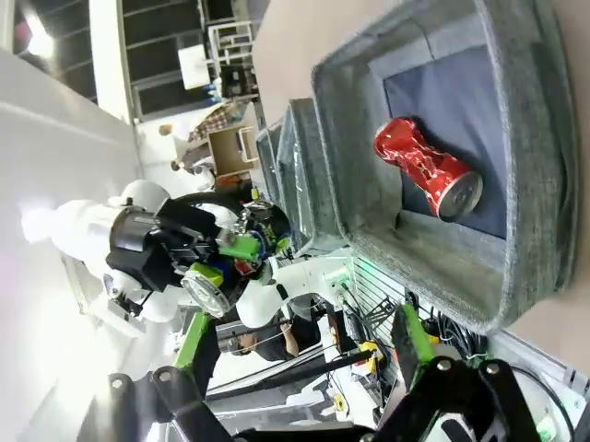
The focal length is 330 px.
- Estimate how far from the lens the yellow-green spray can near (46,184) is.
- Not in this picture.
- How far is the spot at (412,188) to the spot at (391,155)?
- Roughly 6.7 centimeters.
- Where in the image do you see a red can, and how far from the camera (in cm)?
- (430,170), 28.6 centimeters
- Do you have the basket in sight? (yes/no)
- Yes.
